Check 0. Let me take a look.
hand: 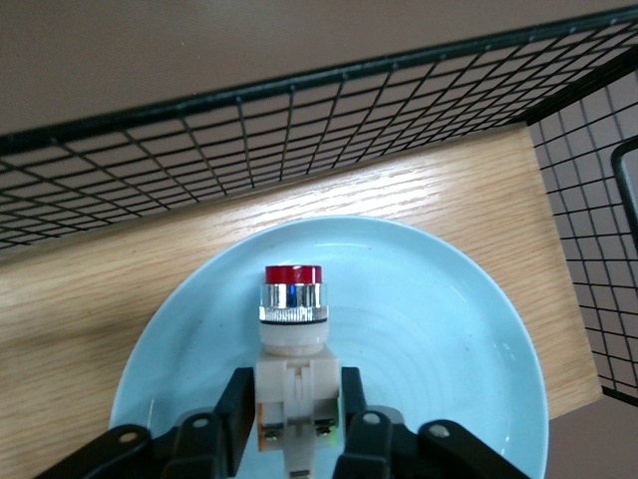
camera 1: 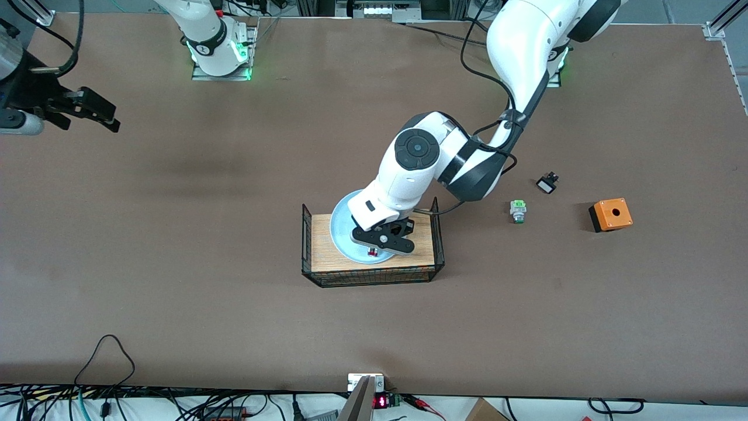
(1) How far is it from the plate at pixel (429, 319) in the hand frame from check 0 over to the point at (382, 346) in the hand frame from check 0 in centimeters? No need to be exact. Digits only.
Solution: 3
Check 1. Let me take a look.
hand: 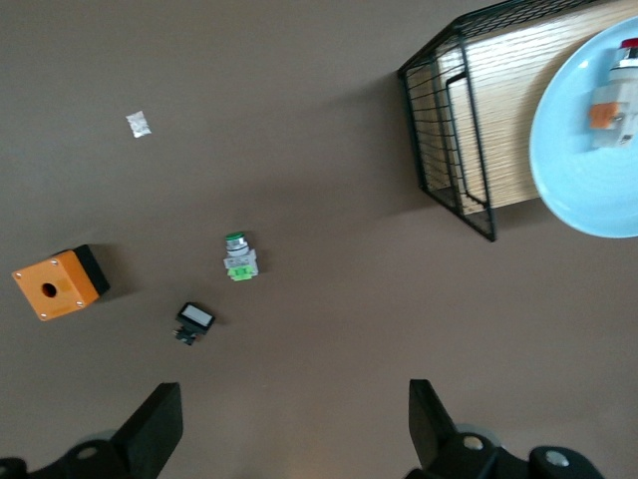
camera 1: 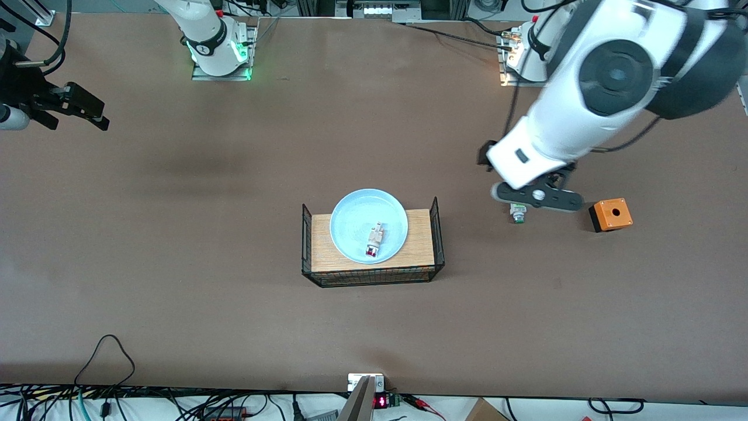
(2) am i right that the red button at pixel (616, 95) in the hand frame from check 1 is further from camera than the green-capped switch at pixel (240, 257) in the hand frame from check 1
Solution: no
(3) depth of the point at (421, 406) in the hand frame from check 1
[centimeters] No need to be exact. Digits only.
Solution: 13
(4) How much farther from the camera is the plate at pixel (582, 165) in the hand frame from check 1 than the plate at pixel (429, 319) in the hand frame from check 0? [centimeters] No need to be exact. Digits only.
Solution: 16
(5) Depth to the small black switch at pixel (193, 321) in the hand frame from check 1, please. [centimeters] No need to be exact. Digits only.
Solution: 57
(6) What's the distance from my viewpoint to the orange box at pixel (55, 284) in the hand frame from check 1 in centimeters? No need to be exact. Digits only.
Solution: 52
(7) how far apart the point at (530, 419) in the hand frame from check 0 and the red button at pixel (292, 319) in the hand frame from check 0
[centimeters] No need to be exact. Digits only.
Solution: 13
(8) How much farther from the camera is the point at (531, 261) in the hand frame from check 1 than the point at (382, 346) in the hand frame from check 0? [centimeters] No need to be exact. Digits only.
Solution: 37
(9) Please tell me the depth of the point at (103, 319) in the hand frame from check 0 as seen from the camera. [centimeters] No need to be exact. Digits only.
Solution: 17
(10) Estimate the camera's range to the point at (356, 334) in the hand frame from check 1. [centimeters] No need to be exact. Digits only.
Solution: 60
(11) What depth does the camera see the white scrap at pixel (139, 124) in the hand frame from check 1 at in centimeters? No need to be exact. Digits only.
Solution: 51
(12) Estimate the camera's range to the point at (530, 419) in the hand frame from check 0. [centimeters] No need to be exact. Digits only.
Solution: 18
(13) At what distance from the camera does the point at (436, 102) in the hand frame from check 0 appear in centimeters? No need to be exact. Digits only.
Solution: 15
